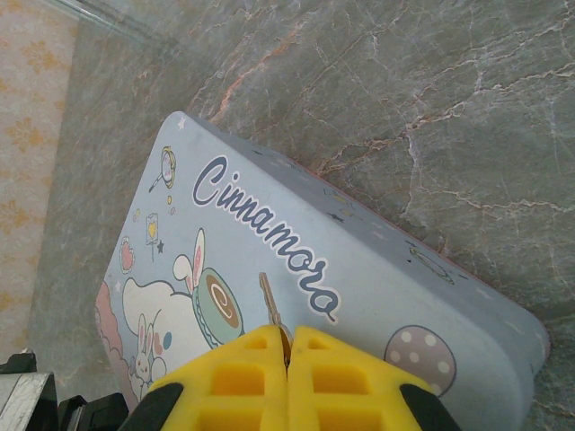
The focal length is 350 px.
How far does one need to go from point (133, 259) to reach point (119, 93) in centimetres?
32.8

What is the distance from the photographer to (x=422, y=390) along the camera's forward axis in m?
0.06

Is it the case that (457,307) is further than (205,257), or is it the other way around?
(205,257)

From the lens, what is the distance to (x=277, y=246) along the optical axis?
0.362 feet

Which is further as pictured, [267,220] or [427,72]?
[427,72]

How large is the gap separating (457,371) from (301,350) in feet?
0.11

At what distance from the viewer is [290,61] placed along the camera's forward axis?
0.23 m

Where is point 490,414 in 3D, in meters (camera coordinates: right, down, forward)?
(0.041, 0.042, 0.072)

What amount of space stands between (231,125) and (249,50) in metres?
0.06

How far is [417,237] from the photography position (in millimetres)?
157

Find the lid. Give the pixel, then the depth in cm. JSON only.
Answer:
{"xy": [377, 269], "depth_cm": 9.1}

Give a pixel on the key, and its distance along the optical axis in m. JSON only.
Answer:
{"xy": [269, 299], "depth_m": 0.108}

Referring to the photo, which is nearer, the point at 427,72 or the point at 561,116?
the point at 561,116

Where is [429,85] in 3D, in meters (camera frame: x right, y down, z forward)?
(0.065, -0.059, 0.163)

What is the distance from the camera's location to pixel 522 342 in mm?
85

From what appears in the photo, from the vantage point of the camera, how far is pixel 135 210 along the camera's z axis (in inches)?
6.93

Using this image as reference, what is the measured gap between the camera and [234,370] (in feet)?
0.24

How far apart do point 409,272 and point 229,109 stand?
212 mm

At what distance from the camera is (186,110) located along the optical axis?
1.012 feet
